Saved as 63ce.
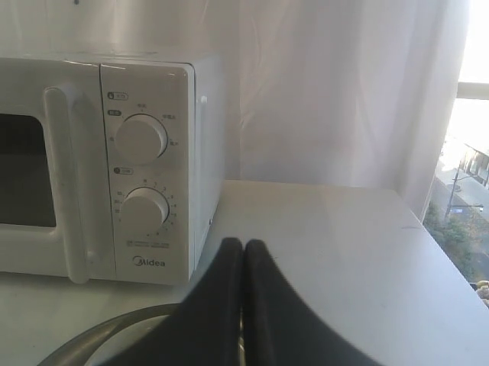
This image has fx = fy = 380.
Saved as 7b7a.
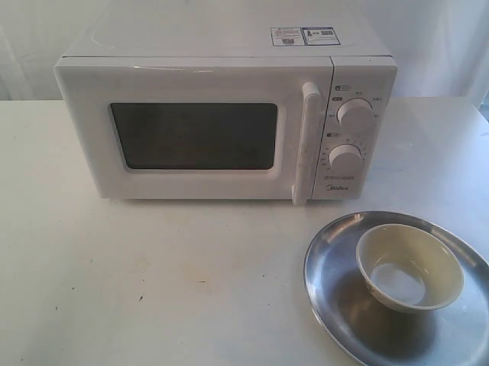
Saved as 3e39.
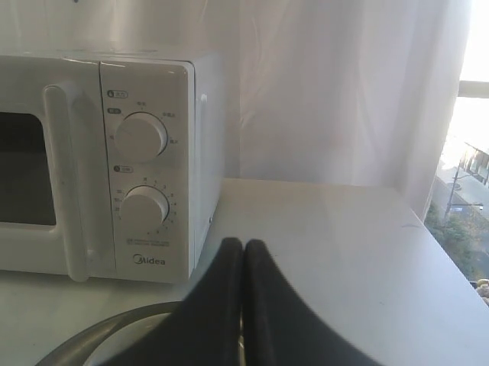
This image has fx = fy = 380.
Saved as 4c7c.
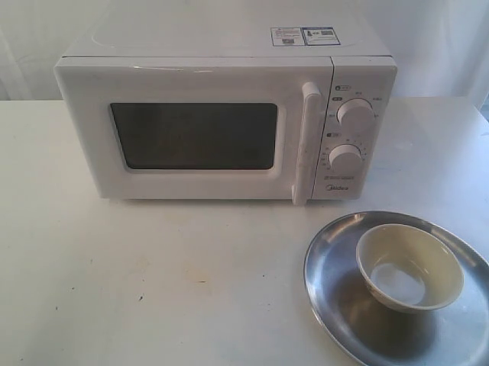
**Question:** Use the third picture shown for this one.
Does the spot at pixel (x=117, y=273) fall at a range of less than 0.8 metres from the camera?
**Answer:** yep

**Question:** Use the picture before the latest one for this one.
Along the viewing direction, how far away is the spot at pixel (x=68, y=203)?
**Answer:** approximately 0.341 metres

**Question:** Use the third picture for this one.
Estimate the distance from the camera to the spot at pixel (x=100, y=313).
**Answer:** approximately 0.354 metres

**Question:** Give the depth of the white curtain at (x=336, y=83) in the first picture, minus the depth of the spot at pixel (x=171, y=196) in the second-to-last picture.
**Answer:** 0.272 metres

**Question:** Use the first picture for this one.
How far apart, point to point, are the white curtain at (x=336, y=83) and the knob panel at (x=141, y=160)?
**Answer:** approximately 0.398 metres

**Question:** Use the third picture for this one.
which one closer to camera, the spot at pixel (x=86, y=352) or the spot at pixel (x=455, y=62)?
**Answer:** the spot at pixel (x=86, y=352)

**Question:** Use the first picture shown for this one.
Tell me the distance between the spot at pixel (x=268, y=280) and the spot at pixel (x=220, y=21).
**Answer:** approximately 0.567 metres

